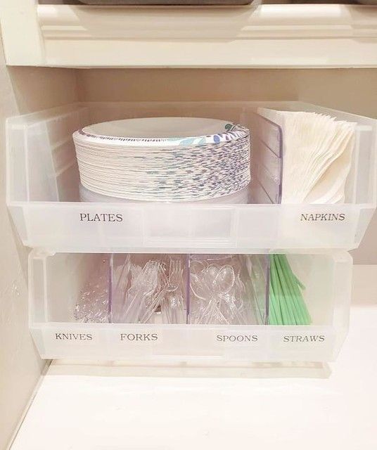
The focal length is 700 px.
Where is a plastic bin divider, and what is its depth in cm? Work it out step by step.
Location: (267, 156)
Edge pixels: (260, 115), (273, 202)
Size in pixels = sqrt((273 - 260)^2 + (202 - 115)^2) = 88 px
Physical size: about 12.2 cm
Depth = focal length * physical size / size in pixels = 700 * 12.2 / 88 = 97.0 cm
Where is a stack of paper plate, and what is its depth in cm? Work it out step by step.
Location: (163, 158)
Edge pixels: (77, 158), (249, 159)
Size in pixels = sqrt((249 - 77)^2 + (159 - 158)^2) = 172 px
Physical size: about 20.6 cm
Depth = focal length * physical size / size in pixels = 700 * 20.6 / 172 = 83.8 cm
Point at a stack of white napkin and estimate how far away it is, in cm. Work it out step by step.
Location: (314, 155)
Edge pixels: (302, 112), (326, 202)
Size in pixels = sqrt((326 - 302)^2 + (202 - 112)^2) = 93 px
Physical size: about 11.4 cm
Depth = focal length * physical size / size in pixels = 700 * 11.4 / 93 = 85.8 cm
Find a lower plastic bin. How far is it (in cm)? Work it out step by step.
Location: (110, 335)
Edge pixels: (32, 306), (347, 312)
Size in pixels = sqrt((347 - 32)^2 + (312 - 306)^2) = 315 px
Physical size: about 40.4 cm
Depth = focal length * physical size / size in pixels = 700 * 40.4 / 315 = 89.8 cm
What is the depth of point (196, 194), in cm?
84.0
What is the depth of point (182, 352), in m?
0.892
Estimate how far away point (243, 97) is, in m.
1.130
